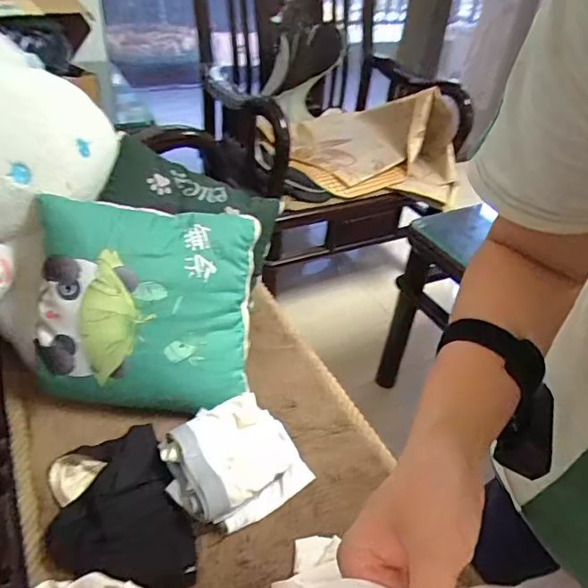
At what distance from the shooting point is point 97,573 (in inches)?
22.96

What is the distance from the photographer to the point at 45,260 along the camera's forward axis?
31.46 inches

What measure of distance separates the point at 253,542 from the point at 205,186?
62.7 centimetres

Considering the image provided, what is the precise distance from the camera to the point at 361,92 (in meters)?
1.970

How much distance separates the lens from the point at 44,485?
2.334 ft

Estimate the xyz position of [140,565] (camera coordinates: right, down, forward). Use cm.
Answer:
(-18.3, 32.5, 60.5)

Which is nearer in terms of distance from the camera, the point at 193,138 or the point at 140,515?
the point at 140,515

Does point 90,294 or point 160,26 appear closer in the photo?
point 90,294

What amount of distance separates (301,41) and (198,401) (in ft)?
3.890

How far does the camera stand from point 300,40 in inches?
59.45

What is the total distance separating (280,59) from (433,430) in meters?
1.336

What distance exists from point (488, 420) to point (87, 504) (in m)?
0.549

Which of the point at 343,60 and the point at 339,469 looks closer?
the point at 339,469

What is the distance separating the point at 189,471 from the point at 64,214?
43.7cm

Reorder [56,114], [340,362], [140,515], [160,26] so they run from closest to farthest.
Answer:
[140,515] < [56,114] < [340,362] < [160,26]

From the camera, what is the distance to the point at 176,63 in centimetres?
208.8

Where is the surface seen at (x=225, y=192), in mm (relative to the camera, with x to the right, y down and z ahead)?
(-131, -195, 972)

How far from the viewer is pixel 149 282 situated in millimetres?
760

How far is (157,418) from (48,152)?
0.464 m

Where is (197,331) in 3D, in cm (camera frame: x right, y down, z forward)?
(-14.9, 5.9, 78.1)

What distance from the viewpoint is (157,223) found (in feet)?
2.664

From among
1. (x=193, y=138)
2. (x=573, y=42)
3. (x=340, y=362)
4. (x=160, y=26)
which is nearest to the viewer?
(x=573, y=42)

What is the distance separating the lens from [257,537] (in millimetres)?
663
